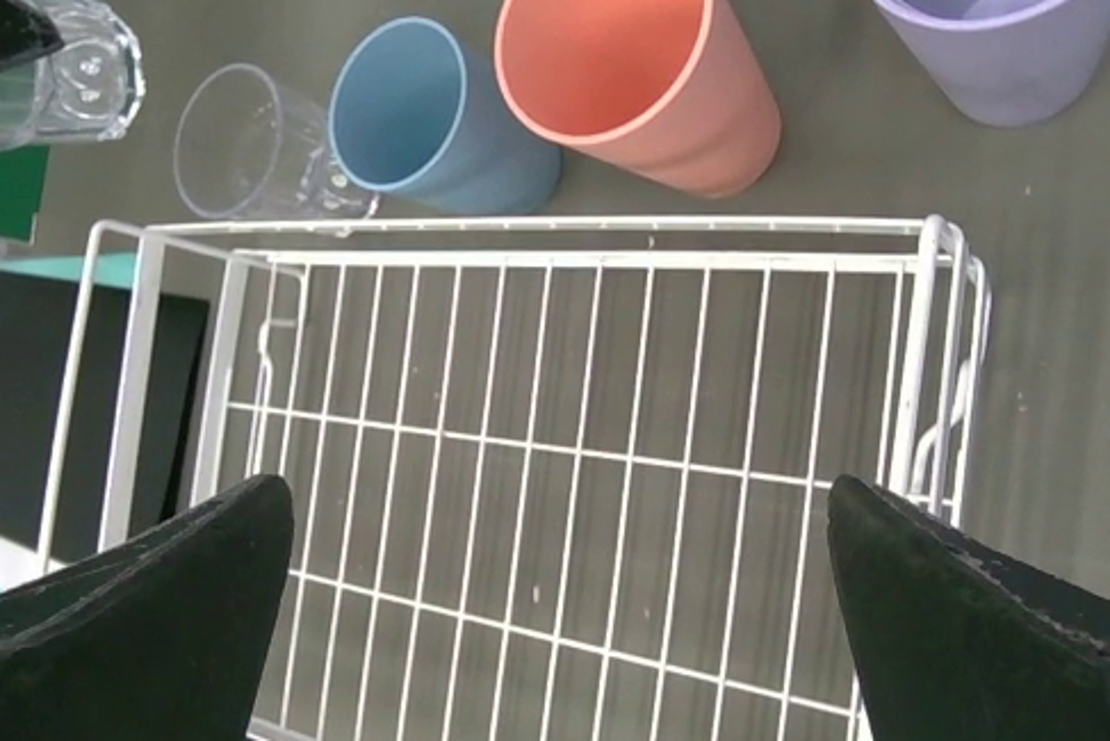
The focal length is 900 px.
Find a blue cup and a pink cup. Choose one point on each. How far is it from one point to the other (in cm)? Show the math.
Blue cup: pixel (422, 124), depth ≈ 44.5 cm
Pink cup: pixel (623, 55), depth ≈ 38.7 cm
Gap in the image plane ≈ 9.8 cm
Depth gap = 44.5 - 38.7 = 5.8 cm
Distance = sqrt(gap in the image plane^2 + depth gap^2) = sqrt(9.8^2 + 5.8^2) = 11.4 cm
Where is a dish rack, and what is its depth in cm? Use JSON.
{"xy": [559, 438], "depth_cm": 45.2}
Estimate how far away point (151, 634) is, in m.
0.098
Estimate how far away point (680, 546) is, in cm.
41.5
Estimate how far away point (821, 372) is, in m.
0.388
